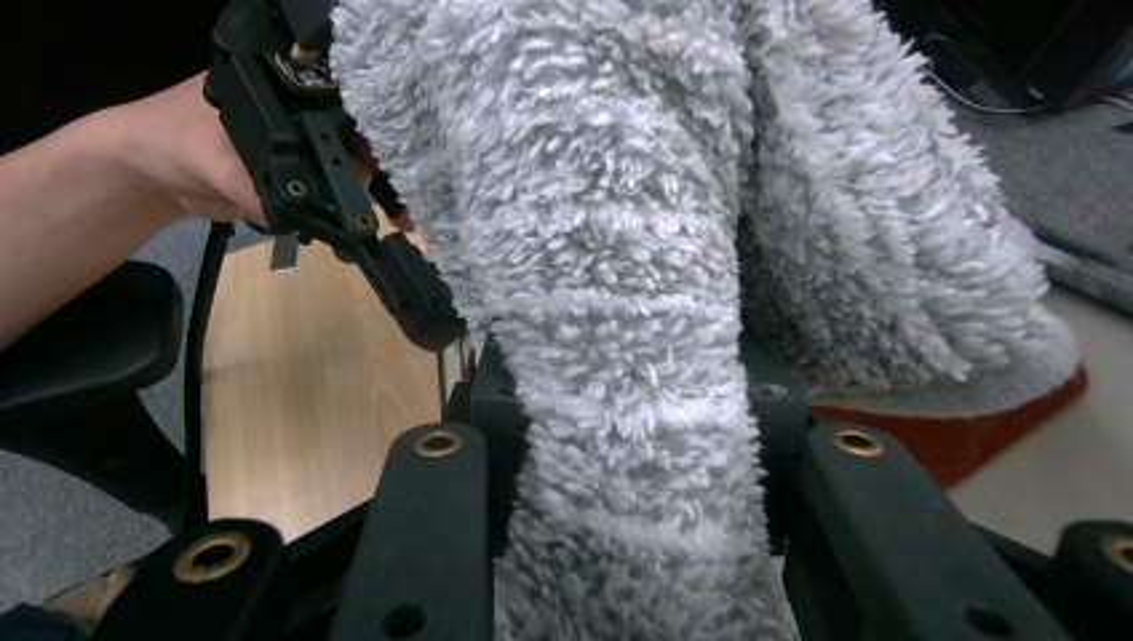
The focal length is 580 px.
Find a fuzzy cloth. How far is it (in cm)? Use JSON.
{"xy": [565, 116], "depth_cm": 6.9}
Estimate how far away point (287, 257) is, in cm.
47.0
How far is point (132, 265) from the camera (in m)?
0.346
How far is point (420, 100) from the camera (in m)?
0.075
